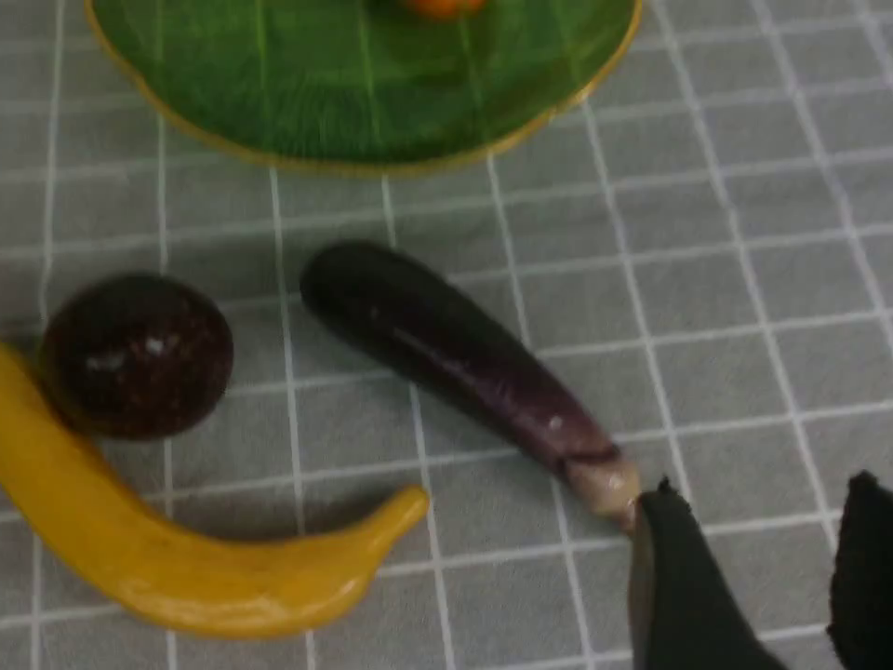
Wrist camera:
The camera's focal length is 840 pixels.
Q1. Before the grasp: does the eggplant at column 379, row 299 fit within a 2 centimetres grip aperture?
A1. nope

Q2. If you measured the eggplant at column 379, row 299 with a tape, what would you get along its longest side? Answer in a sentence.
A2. The physical length of the eggplant at column 379, row 299 comes to roughly 143 millimetres.

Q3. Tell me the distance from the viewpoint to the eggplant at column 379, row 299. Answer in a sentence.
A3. The z-distance from the camera to the eggplant at column 379, row 299 is 307 millimetres.

